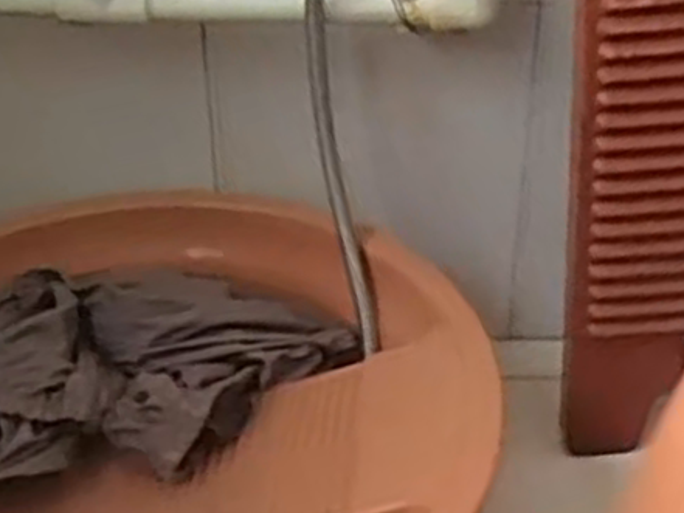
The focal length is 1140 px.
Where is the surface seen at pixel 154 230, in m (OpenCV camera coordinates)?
(-0.153, -0.021, 0.922)

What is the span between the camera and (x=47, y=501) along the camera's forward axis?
28.95 inches

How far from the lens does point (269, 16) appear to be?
817 millimetres

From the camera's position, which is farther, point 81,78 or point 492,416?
point 81,78

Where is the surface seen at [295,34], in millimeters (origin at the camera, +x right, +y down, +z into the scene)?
(-34, -160, 830)

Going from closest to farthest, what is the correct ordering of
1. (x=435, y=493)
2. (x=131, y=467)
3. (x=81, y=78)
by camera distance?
(x=435, y=493) → (x=131, y=467) → (x=81, y=78)

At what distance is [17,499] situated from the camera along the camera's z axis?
73.7 centimetres

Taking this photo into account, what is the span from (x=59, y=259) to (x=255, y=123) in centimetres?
19.3

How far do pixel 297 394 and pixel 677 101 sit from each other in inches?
12.67

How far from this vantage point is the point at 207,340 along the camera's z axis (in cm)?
80.9

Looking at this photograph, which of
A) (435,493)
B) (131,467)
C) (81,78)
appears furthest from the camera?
(81,78)

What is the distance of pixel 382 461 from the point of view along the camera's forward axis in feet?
2.279

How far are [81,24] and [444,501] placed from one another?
436 millimetres

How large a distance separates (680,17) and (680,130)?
0.253ft

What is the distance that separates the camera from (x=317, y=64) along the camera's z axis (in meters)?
0.832

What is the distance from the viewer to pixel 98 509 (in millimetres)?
727

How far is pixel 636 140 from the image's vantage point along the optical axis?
0.768 metres

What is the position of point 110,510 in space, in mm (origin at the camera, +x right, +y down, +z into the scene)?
(-149, 164, 725)

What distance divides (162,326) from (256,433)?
0.105 metres

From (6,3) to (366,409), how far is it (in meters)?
0.391

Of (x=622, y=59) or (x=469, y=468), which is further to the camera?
(x=622, y=59)

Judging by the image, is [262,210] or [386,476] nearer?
[386,476]

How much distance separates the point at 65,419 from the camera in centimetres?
76.1
